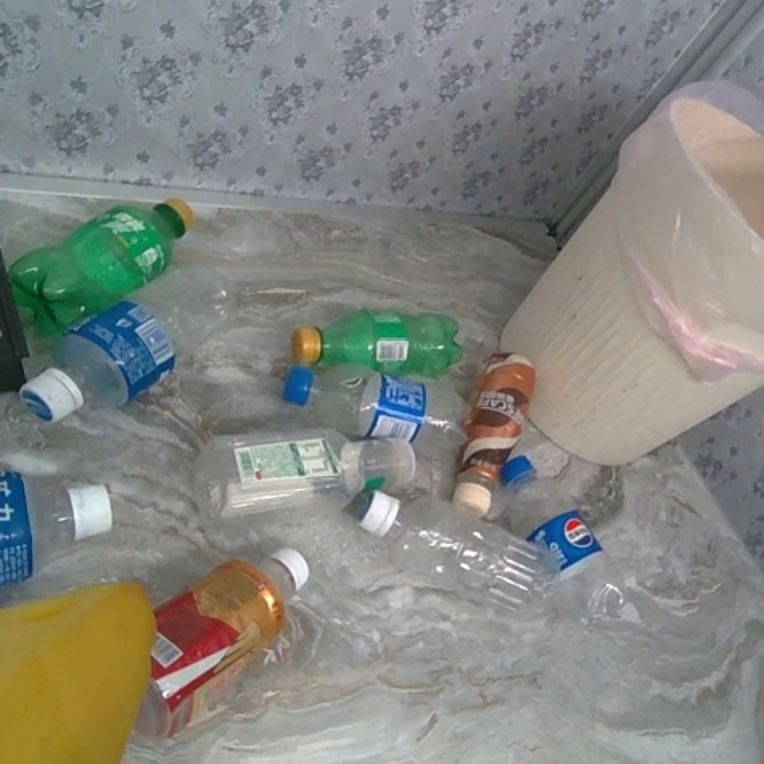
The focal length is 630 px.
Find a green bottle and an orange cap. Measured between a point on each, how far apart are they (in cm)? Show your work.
Green bottle: pixel (65, 282), depth ≈ 43.6 cm
Orange cap: pixel (308, 345), depth ≈ 53.0 cm
Gap across the image ≈ 15.3 cm
Depth gap = 53.0 − 43.6 = 9.4 cm
Total distance = √(gap across the image² + depth gap²) = √(15.3² + 9.4²) = 18.0 cm
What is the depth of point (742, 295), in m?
0.478
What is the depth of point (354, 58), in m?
0.600
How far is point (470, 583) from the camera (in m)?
0.517
